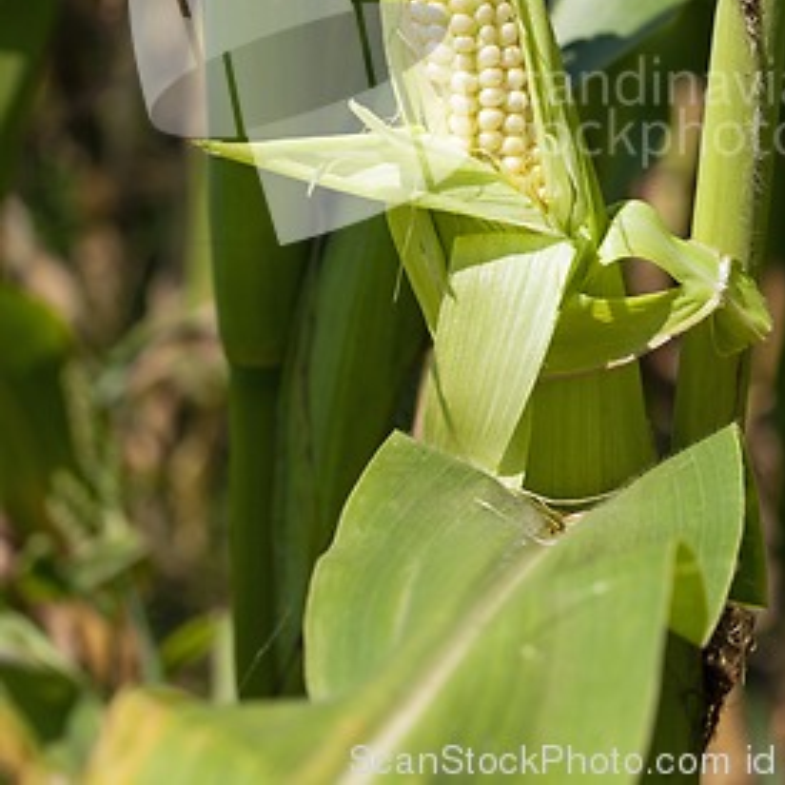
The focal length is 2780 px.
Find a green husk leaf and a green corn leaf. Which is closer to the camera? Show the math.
Green husk leaf: pixel (395, 172), depth ≈ 84.4 cm
Green corn leaf: pixel (469, 629), depth ≈ 73.3 cm
Comparison: 73.3 < 84.4
Closer: green corn leaf
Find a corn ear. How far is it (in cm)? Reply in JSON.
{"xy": [500, 186], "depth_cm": 83.6}
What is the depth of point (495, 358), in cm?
83.6
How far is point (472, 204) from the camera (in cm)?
83.0
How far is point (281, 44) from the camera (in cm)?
97.9
